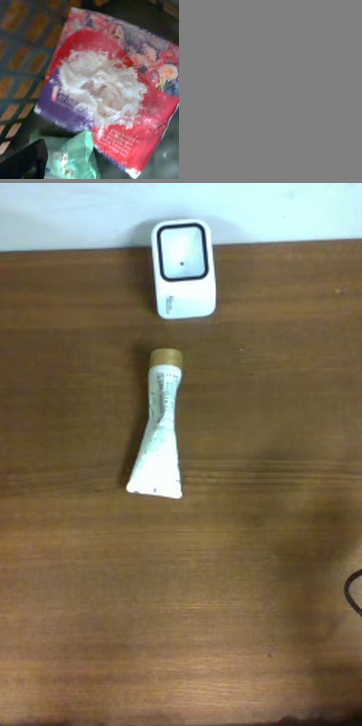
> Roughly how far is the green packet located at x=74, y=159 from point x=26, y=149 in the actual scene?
8.8 cm
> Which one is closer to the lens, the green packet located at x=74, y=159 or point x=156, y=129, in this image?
point x=156, y=129
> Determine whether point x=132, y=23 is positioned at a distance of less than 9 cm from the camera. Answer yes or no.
no
